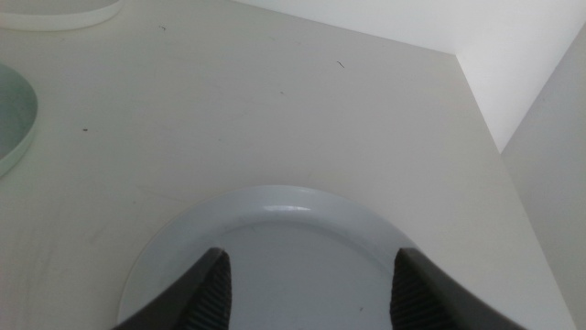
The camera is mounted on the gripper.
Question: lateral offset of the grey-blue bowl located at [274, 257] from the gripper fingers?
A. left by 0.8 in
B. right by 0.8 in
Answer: A

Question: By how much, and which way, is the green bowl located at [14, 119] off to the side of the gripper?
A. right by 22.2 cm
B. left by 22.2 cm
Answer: B

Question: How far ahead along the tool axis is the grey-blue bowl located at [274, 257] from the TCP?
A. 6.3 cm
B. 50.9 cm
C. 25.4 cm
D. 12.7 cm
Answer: D

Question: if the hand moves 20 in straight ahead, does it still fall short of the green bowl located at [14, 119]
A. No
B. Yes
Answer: A

